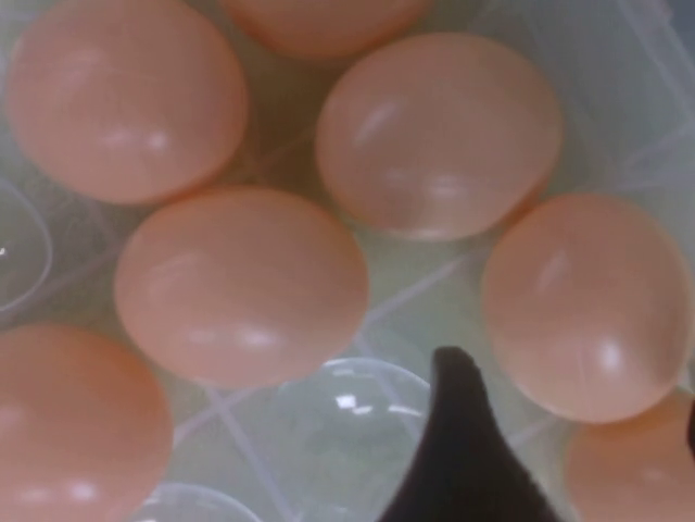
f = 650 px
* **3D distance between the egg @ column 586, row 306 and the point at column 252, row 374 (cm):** 7.3
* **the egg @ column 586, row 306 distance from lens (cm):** 14.2
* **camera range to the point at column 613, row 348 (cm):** 14.2
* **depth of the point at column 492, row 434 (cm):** 8.3
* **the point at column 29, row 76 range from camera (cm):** 13.6
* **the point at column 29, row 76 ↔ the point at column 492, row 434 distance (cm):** 11.5
